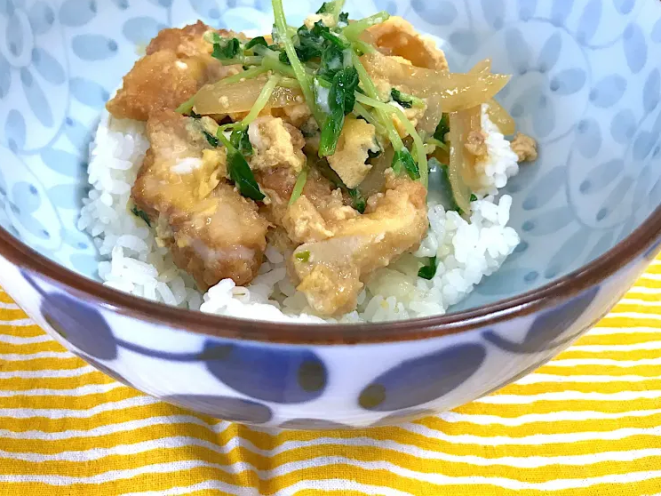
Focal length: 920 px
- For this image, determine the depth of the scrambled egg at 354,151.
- 20.4 cm
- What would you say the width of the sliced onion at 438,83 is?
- 0.9 cm
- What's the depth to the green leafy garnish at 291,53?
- 21.2 cm
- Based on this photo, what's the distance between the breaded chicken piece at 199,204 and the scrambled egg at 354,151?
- 3.6 cm
